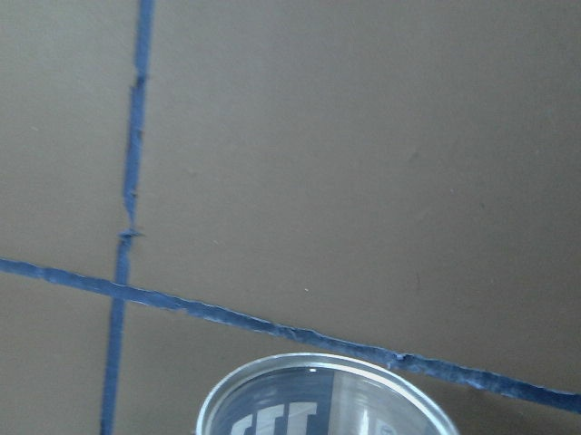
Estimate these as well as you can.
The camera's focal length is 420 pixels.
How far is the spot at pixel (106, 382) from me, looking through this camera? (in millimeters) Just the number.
272

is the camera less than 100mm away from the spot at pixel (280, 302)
no

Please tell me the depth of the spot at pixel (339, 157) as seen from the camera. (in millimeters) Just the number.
230

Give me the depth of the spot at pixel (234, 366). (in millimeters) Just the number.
250

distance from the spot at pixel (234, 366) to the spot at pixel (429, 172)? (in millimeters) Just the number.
157

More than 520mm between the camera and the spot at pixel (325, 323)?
no

